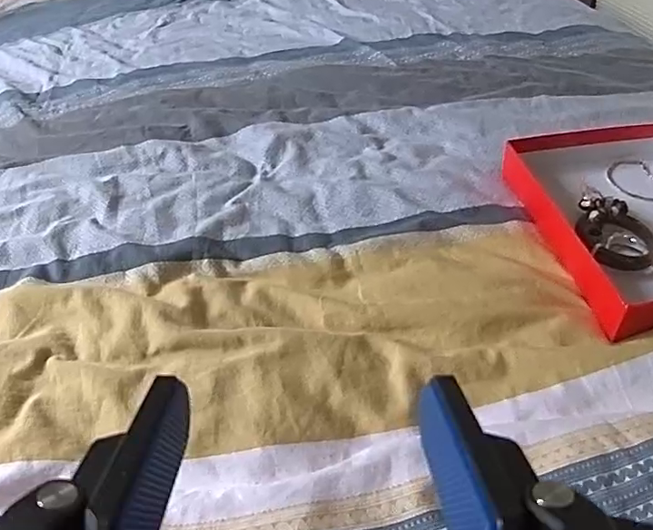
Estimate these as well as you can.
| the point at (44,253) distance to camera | 42.7 centimetres |
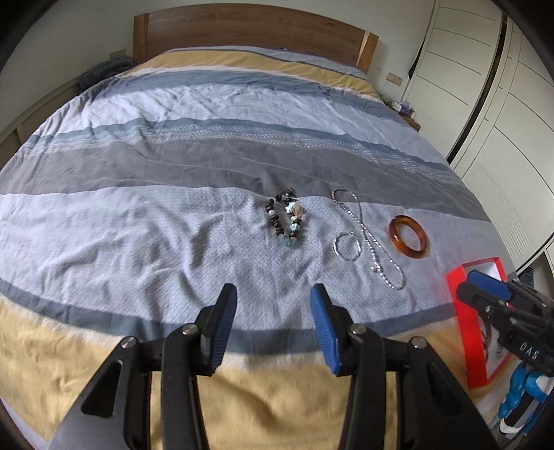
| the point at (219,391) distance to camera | 13.3 centimetres |
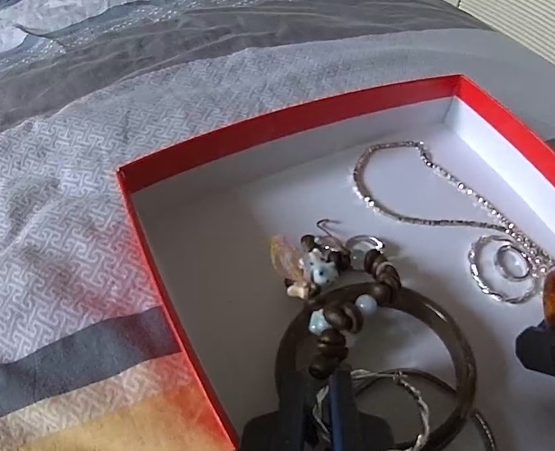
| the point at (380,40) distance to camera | 33.7 centimetres |
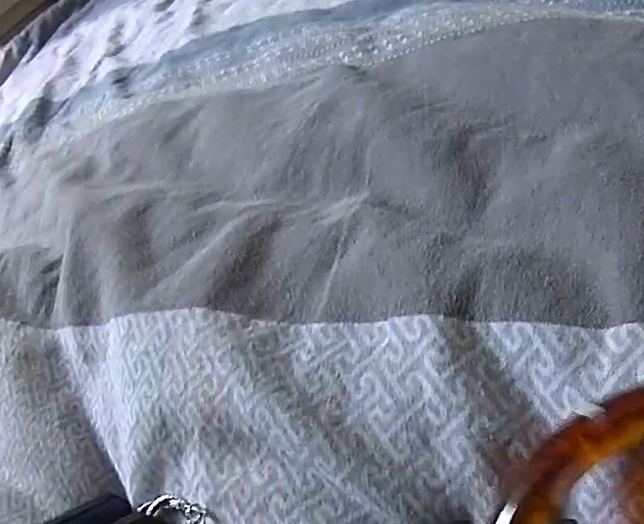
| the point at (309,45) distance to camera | 30.6 centimetres |
